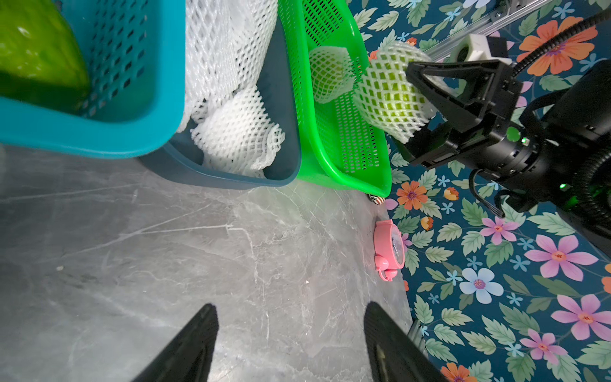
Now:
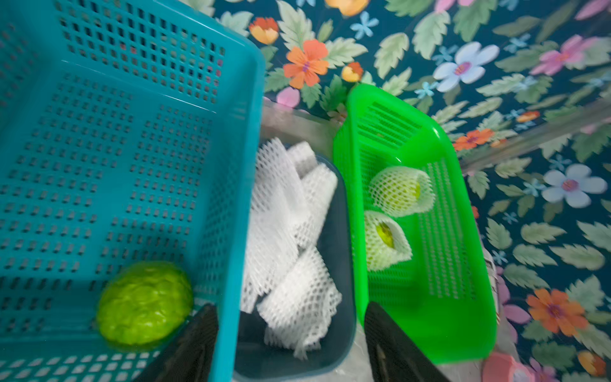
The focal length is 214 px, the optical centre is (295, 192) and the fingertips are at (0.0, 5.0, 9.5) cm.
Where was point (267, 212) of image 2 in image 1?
[206, 4]
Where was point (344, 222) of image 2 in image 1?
[285, 68]
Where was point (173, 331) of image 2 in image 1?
[75, 86]
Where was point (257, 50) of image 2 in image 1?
out of view
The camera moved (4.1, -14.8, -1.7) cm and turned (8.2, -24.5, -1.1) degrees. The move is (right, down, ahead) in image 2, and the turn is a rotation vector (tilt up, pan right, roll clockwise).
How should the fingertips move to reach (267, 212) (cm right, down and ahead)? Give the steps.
Match in image 1: (206, 4)
Lens distortion: small
Without the rotation = (206, 4) rotated by (-8.2, 24.5, 1.1) degrees = (309, 62)
Shift in y = 62 - 212 = -150 px
Pixels from centre = 62 - 192 = -130 px
Depth = (focal length * move down - pixels from centre * move ahead) / shift = (214 * (-14.8) - (-130) * (-1.7)) / (-150) = (-3167.2 - 221) / (-150) = -3388.2 / (-150) = 22.6 cm
Right of the camera = (x - centre x) * depth / focal length = (267 - 295) * 22.6 / 214 = -3.0 cm
Down from the camera = (y - centre y) * depth / focal length = (212 - 192) * 22.6 / 214 = 2.1 cm
Offset = (right, down, depth) - fingertips = (-3.0, 2.1, 22.6) - (0.0, 5.0, 9.5) = (-3.0, -2.9, 13.1) cm
If I closed now, would that point be between the fingertips? no
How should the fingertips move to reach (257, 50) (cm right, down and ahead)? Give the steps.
Match in image 1: out of view, so can't triangulate
Estimated depth ~ 25.5 cm
Right of the camera ~ -4.5 cm
Down from the camera ~ -15.9 cm
Offset = (right, down, depth) - fingertips = (-4.5, -15.9, 25.5) - (0.0, 5.0, 9.5) = (-4.5, -20.9, 16.0) cm
If I closed now, would that point be between the fingertips? no
